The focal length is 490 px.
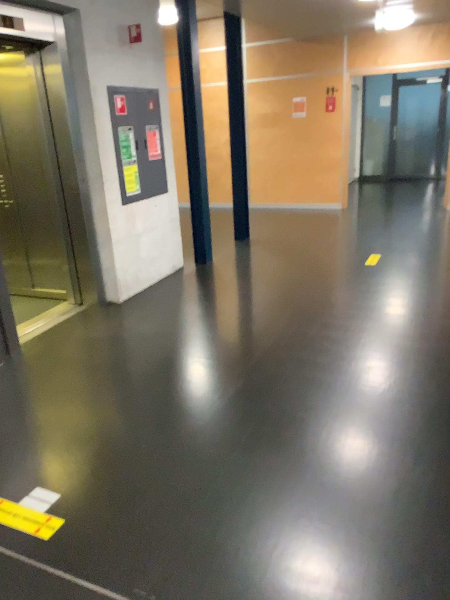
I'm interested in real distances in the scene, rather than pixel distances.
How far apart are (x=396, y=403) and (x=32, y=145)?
11.5 feet

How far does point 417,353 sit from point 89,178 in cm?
284

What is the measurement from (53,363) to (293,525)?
2069mm

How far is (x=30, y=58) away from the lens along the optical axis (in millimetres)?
3768

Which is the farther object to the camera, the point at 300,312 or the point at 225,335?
the point at 300,312

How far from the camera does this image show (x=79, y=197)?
4.08 metres

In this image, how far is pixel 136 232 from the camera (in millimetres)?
4551

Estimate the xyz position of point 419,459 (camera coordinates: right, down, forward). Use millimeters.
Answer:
(875, 743, 2201)

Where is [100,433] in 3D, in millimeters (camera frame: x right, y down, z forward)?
(-633, 720, 2525)

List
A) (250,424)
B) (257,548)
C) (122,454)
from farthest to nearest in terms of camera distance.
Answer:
(250,424)
(122,454)
(257,548)

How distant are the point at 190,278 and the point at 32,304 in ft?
4.86

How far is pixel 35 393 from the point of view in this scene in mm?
2941

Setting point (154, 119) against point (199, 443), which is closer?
point (199, 443)

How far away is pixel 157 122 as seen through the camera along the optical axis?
187 inches

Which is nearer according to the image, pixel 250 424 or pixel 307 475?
pixel 307 475

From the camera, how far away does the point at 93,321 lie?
4047 mm

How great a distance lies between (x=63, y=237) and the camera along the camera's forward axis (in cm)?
423

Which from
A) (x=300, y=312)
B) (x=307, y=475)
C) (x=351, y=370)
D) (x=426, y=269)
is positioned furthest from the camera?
(x=426, y=269)

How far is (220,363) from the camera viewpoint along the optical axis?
3.21m

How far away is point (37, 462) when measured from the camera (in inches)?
91.9

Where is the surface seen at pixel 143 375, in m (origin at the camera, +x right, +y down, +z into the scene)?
(-0.51, 0.52, 3.11)

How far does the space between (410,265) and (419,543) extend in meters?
3.47

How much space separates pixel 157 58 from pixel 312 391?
11.5ft
